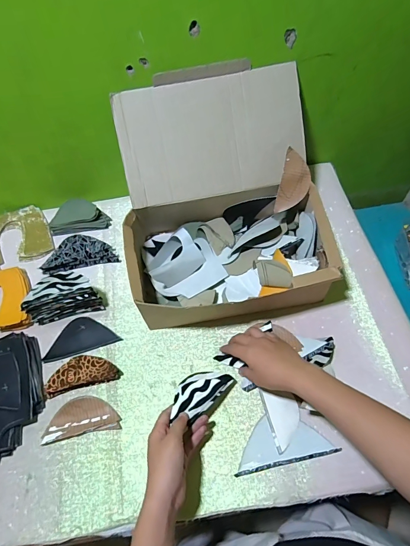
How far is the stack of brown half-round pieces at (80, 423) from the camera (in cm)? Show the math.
Edges: (41, 437), (121, 418)
Real size ≈ 12.8 cm
Size in the image = sqrt((121 - 41)^2 + (437 - 418)^2) = 82 px
Focal length ≈ 330 px
Depth = focal length * real size / size in the image = 330 * 12.8 / 82 = 51.5 cm
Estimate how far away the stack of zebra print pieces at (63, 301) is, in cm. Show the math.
Edges: (21, 309), (98, 290)
Real size ≈ 14.0 cm
Size in the image = sqrt((98 - 21)^2 + (309 - 290)^2) = 79 px
Depth = focal length * real size / size in the image = 330 * 14.0 / 79 = 58.5 cm
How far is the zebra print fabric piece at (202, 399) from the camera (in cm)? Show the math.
Edges: (169, 424), (221, 373)
Real size ≈ 10.7 cm
Size in the image = sqrt((221 - 169)^2 + (424 - 373)^2) = 73 px
Depth = focal length * real size / size in the image = 330 * 10.7 / 73 = 48.4 cm
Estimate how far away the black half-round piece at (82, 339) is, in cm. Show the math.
Edges: (42, 360), (118, 335)
Real size ≈ 14.1 cm
Size in the image = sqrt((118 - 42)^2 + (360 - 335)^2) = 80 px
Depth = focal length * real size / size in the image = 330 * 14.1 / 80 = 58.2 cm
